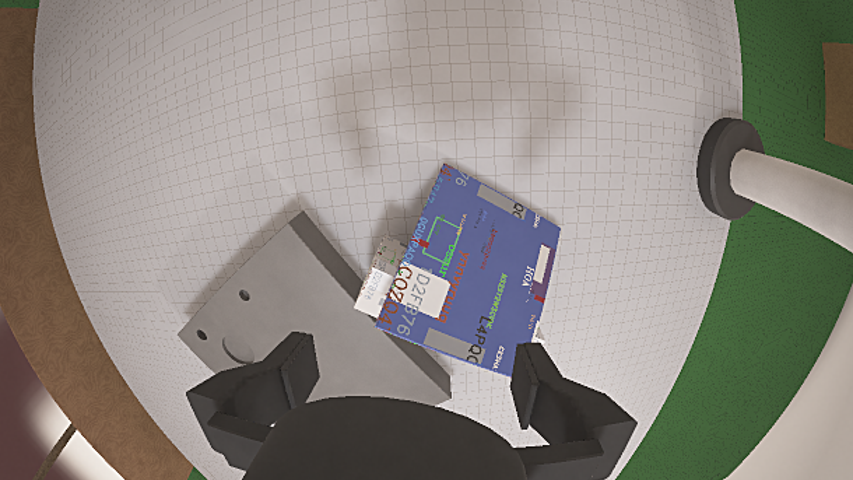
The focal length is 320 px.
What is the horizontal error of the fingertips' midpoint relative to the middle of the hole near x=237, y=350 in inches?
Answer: approx. 7.1in
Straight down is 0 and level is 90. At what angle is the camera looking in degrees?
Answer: approx. 21 degrees
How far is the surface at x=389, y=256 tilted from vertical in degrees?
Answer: approx. 0 degrees
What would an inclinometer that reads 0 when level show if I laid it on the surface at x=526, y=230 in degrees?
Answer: approx. 41 degrees
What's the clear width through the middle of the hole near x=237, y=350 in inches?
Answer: approx. 1.3in
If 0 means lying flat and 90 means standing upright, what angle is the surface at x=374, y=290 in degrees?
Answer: approx. 0 degrees
